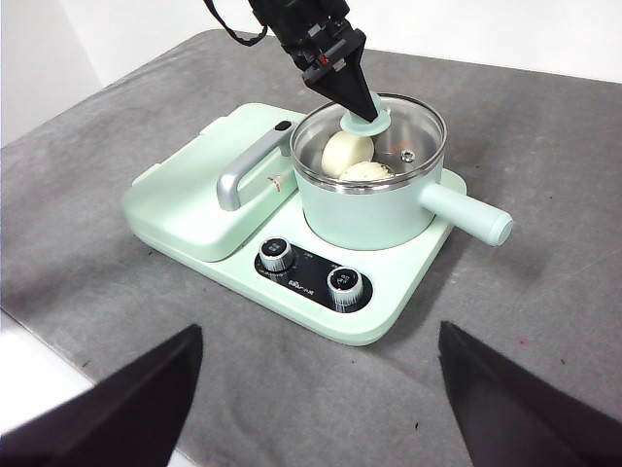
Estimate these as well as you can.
Question: How far should I advance the hand so its fingertips are level with the smooth cream loaf-shaped bun at 346,150?
Options: 14.1 inches | 24.4 inches | 42.3 inches
Answer: 14.1 inches

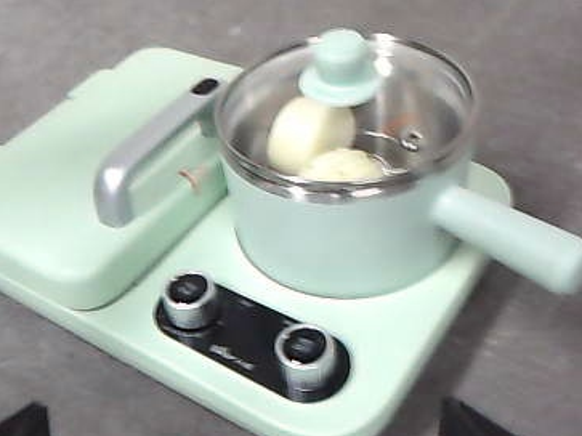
Question: How far should I advance the hand so its fingertips are level with the smooth cream loaf-shaped bun at 308,129?
Options: 6.6 inches | 3.2 inches | 13.9 inches
Answer: 13.9 inches

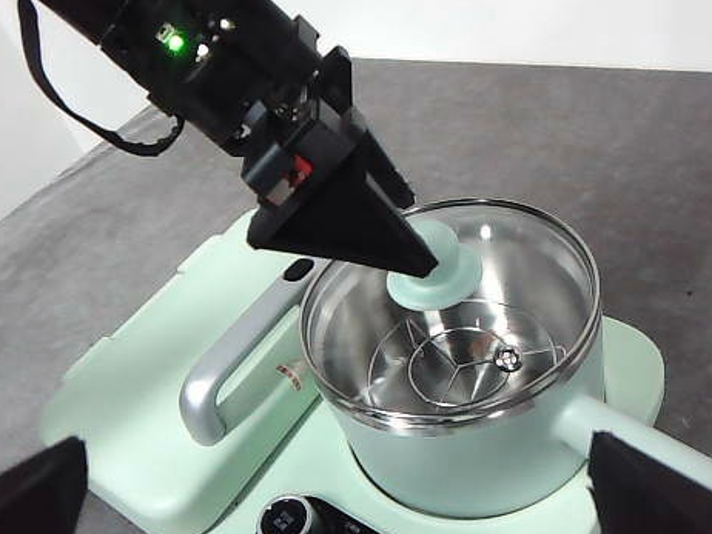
Question: How far should I advance the hand so its fingertips are level with the lid at 403,365?
Options: 38.4 inches | 23.8 inches | 9.2 inches | 14.8 inches
Answer: 9.2 inches

